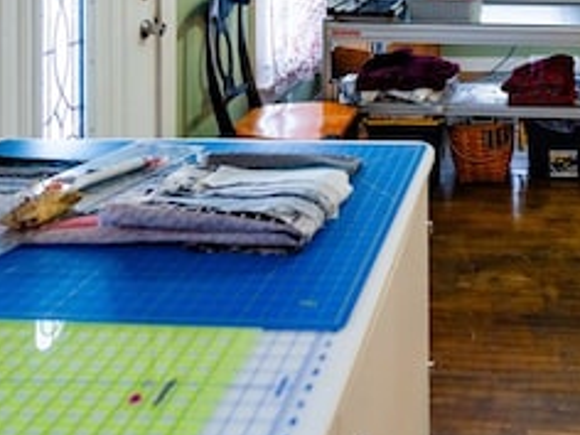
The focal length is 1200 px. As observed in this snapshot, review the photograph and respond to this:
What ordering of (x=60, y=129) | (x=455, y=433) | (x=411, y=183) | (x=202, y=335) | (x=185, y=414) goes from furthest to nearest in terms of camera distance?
(x=60, y=129) > (x=455, y=433) > (x=411, y=183) > (x=202, y=335) > (x=185, y=414)

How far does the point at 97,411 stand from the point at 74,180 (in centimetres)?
83

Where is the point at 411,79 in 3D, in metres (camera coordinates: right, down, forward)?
(0.57, -0.65, 5.58)

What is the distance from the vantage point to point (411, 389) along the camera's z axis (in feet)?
6.13

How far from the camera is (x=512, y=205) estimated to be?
17.1 feet

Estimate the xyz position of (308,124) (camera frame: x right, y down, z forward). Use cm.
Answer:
(7, -37, 472)

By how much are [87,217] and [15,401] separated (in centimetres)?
61

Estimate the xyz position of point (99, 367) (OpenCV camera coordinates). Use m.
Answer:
(-0.18, 0.14, 1.17)

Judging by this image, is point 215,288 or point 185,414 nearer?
point 185,414

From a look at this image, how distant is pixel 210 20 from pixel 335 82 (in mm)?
1556

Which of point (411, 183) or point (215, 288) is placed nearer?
point (215, 288)

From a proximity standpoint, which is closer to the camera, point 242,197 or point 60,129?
point 242,197

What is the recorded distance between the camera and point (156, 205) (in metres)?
1.62

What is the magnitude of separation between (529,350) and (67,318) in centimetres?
240

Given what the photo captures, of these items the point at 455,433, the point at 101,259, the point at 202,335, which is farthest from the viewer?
the point at 455,433

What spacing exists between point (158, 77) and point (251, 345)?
308 centimetres

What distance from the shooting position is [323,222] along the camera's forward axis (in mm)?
1634

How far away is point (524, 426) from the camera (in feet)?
9.81

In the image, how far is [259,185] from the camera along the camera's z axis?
67.1 inches

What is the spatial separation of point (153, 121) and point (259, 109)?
915 mm

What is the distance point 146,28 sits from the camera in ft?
13.3

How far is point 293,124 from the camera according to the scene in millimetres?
4719

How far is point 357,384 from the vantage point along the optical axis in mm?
1261
